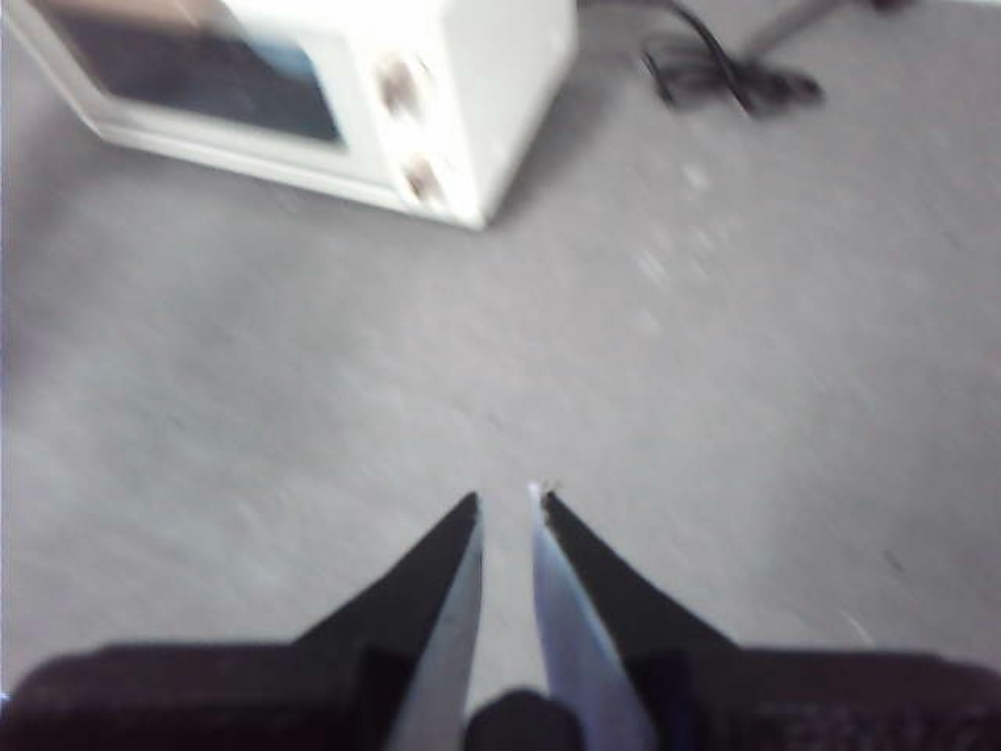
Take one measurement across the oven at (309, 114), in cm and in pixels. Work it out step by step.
Physical size ≈ 39.0 cm
Edge pixels: (77, 114), (543, 114)
Apparent size = 543 − 77 = 466 px
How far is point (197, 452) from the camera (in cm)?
47.3
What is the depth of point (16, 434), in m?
0.492
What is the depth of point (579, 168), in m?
0.567
